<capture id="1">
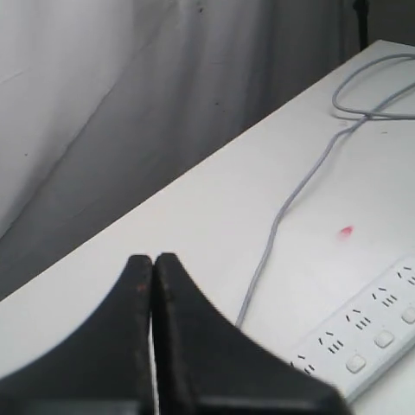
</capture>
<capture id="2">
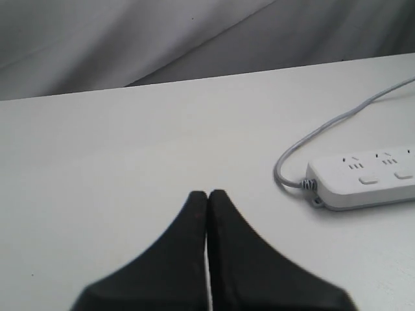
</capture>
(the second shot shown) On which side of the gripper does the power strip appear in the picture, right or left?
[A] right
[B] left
A

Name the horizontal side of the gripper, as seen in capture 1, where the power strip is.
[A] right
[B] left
A

